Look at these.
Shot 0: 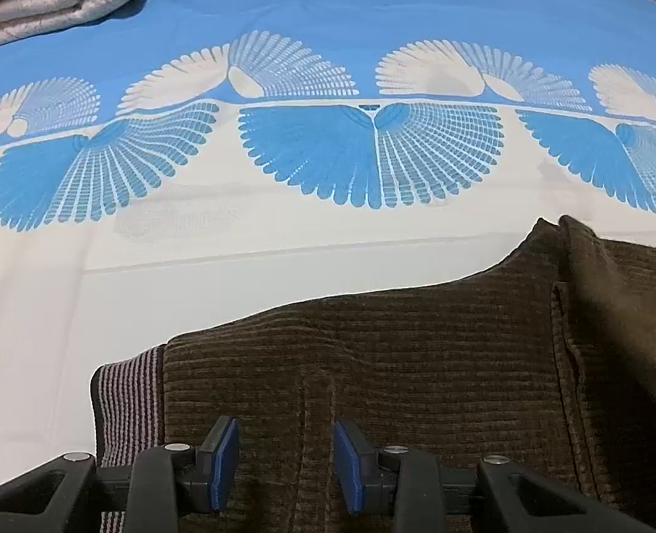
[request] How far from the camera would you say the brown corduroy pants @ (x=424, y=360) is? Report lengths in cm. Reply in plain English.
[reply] 27.0 cm or so.
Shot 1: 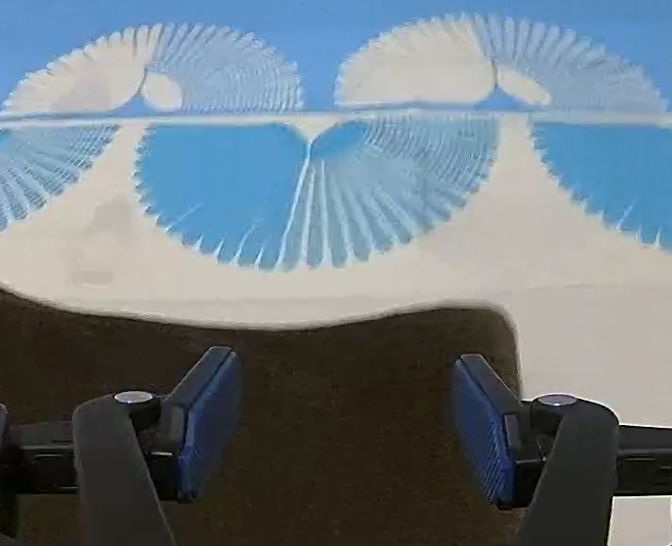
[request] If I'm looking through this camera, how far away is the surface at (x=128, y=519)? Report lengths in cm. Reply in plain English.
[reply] Depth: 6.8 cm.
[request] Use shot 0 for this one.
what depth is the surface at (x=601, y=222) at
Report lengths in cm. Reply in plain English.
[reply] Close to 38.2 cm.
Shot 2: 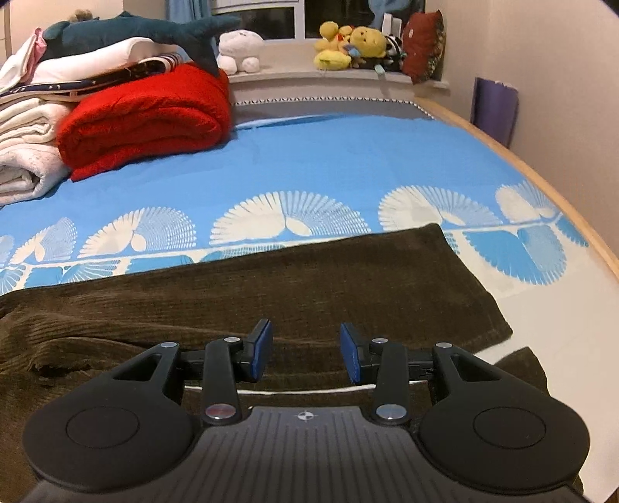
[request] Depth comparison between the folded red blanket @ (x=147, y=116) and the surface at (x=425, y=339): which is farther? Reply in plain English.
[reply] Farther: the folded red blanket @ (x=147, y=116)
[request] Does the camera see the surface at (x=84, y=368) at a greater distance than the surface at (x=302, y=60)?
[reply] No
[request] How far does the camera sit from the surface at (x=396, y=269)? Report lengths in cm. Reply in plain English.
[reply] Its depth is about 41.9 cm.
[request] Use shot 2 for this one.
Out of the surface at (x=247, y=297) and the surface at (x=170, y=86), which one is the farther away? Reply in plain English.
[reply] The surface at (x=170, y=86), I'd say.
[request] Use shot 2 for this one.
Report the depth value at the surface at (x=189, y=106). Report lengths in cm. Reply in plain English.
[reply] 67.5 cm.
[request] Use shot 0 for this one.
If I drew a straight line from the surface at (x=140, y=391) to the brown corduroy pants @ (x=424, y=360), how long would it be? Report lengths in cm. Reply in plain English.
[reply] 16.4 cm or so.
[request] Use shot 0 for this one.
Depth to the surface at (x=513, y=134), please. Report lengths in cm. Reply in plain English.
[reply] Roughly 45.2 cm from the viewpoint.
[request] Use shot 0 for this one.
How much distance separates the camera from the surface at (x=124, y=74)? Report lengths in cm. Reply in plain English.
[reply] Looks like 53.1 cm.
